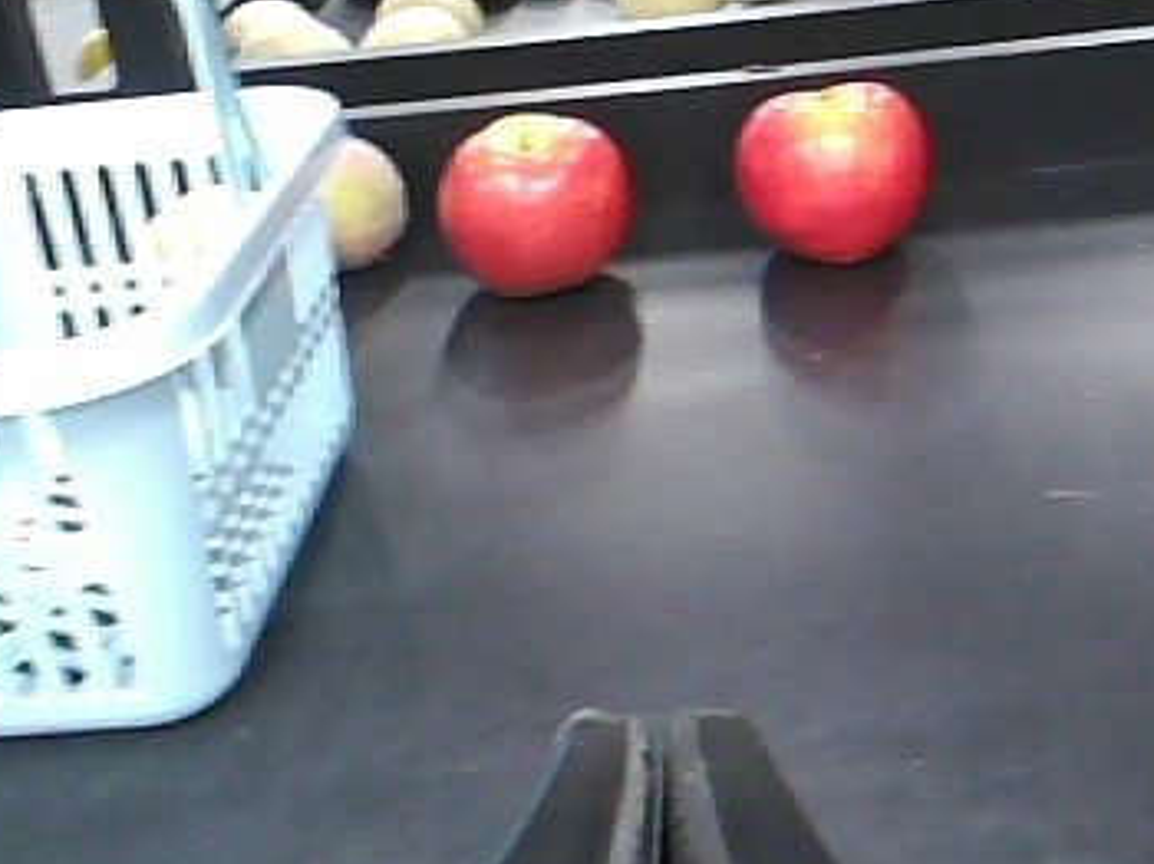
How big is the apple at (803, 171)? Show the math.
Actual span ≈ 9.8 cm
Opposite edges: (736, 171), (928, 171)
Span in pixels = 928 − 736 = 192 px
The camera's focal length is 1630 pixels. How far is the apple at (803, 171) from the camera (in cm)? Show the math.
Distance = focal length × actual span ÷ span in pixels = 1630 × 9.8 ÷ 192 = 83.2 cm
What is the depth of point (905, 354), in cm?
75.6
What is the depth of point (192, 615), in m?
0.54
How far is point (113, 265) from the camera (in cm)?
73.7
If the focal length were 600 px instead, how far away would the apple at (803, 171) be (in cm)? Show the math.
Distance = focal length × actual span ÷ span in pixels = 600 × 9.8 ÷ 192 = 30.6 cm
